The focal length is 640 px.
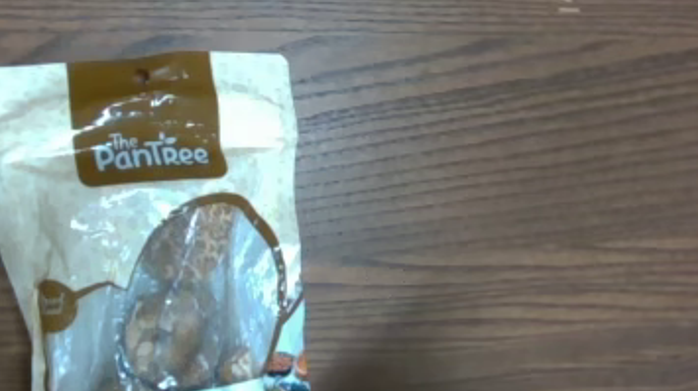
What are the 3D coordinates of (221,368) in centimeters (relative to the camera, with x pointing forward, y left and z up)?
(30.5, 6.3, -8.5)

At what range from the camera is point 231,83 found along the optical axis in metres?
0.319

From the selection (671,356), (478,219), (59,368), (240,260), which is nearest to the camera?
(59,368)

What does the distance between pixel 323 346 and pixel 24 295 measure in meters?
0.155

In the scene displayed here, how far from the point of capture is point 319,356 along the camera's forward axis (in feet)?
1.123

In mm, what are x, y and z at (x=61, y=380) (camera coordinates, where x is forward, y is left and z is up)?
(274, 131, -84)

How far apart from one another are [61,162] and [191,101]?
0.068 m

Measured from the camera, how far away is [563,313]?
1.273 ft

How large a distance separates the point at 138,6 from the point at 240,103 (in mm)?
72

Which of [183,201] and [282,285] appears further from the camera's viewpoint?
[282,285]

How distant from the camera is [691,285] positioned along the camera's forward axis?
416 millimetres

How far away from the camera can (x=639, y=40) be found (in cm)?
41.0

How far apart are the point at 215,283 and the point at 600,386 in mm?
245

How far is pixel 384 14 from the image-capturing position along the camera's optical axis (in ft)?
1.182

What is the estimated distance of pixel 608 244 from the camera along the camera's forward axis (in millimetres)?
399

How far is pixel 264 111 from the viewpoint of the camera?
0.325m

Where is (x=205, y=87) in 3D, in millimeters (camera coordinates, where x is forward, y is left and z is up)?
(311, 71, 53)

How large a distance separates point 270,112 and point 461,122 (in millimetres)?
112

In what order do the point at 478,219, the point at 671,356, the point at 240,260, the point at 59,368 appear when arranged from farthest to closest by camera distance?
the point at 671,356 > the point at 478,219 > the point at 240,260 > the point at 59,368

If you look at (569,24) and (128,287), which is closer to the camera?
(128,287)

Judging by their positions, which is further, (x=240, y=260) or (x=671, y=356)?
(x=671, y=356)

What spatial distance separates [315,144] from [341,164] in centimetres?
1.8

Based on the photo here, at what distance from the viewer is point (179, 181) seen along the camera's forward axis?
29.6 cm
